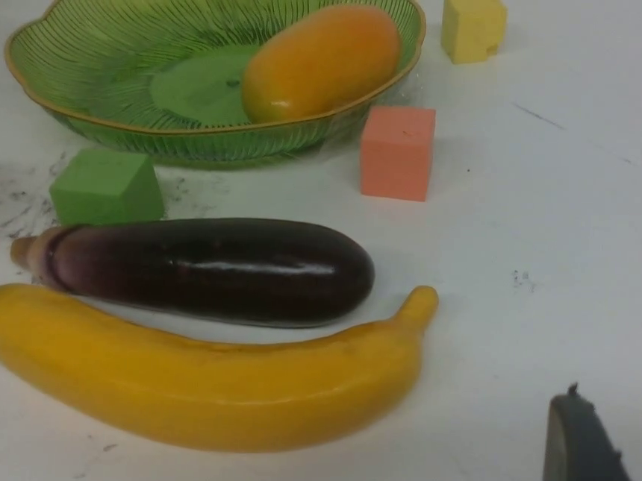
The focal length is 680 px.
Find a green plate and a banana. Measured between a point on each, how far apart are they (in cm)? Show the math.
Green plate: at (128, 65), depth ≈ 45.5 cm
Banana: at (207, 396), depth ≈ 23.0 cm
Gap in the image plane ≈ 21.3 cm
Depth gap = 45.5 − 23.0 = 22.5 cm
Distance = √(gap in the image plane² + depth gap²) = √(21.3² + 22.5²) = 31.0 cm
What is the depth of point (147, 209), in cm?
32.9
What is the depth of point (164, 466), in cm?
24.5
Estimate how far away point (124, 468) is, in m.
0.245
